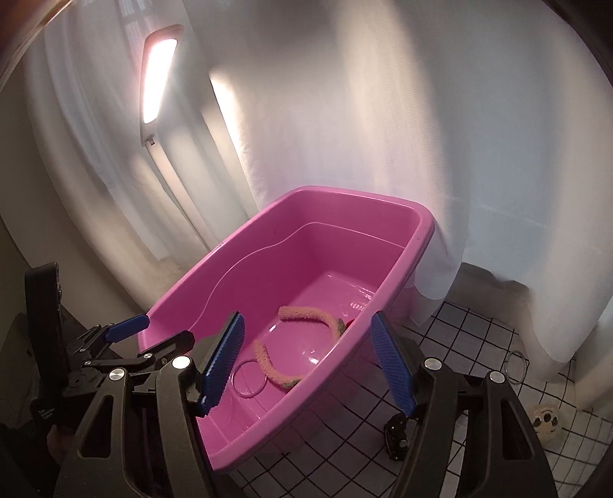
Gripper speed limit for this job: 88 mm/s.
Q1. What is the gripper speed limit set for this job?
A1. 88 mm/s

Q2. Checking: how far is the point at pixel (459, 344) from my camera right now in mm? Roughly is fine.
A2. 285 mm

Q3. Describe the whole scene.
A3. A pink plastic tub sits on a white surface with a dark grid pattern, with white curtains hanging behind it and a lit lamp at the left. Inside the tub are a fuzzy pinkish curved item and a thin ring. Black gripper jaws with blue pads reach in from the bottom, and a few small objects lie on the grid surface to the right.

Q4. distance from the point at pixel (459, 344) to the curtain at pixel (421, 114) in mm? Roughly is fine.
A4. 312 mm

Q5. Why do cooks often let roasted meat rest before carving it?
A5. Resting helps the meat hold on to its juices when it is cut.

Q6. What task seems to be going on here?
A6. Possibly moving small items into or out of a tub

Q7. Does the curtain at pixel (421, 114) fall at a range of less than 400 mm from the camera?
A7. Yes

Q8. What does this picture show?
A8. Black gripper jaws with blue pads are in front of a pink tub holding a fuzzy curved item and a thin ring, with white curtains behind.

